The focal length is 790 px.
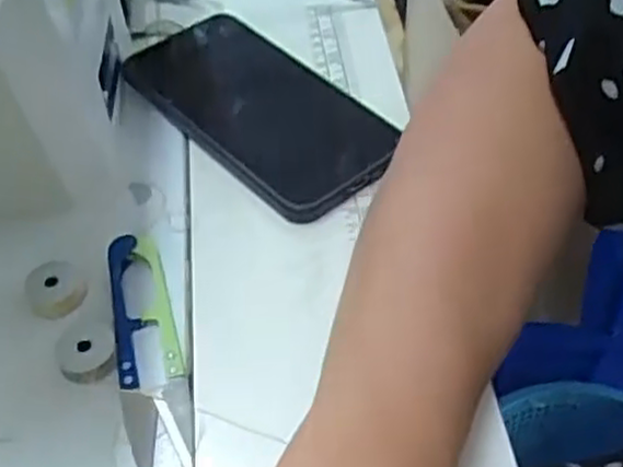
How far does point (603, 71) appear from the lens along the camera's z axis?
30.6cm

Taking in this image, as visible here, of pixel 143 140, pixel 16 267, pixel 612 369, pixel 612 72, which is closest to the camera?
pixel 612 72

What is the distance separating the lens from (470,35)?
0.362 m

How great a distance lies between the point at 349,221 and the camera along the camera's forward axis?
381 millimetres

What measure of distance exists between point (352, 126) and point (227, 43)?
10.4 centimetres

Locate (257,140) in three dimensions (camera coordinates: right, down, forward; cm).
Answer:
(-2.8, -4.9, 41.6)

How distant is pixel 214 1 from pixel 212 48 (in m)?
0.057

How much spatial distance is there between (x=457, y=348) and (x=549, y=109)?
0.113 m

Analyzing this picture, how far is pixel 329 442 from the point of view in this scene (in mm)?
258

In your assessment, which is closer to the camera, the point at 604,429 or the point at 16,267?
the point at 16,267

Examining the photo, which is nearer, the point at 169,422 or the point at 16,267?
the point at 169,422

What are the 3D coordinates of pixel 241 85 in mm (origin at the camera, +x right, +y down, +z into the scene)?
(-39, -83, 441)

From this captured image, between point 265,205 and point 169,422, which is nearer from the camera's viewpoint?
point 169,422

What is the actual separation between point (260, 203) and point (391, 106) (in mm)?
216

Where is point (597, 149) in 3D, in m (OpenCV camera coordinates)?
(0.117, -0.035, 0.323)

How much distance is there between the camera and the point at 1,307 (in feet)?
1.136

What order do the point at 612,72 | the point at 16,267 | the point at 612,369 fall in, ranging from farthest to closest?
the point at 612,369, the point at 16,267, the point at 612,72

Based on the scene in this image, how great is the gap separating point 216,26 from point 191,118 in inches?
3.46

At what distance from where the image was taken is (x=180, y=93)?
43.2cm

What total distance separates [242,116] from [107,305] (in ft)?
0.430

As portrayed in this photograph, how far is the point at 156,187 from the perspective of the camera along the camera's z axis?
1.328ft

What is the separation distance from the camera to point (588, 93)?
1.035ft

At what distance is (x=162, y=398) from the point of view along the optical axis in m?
0.319
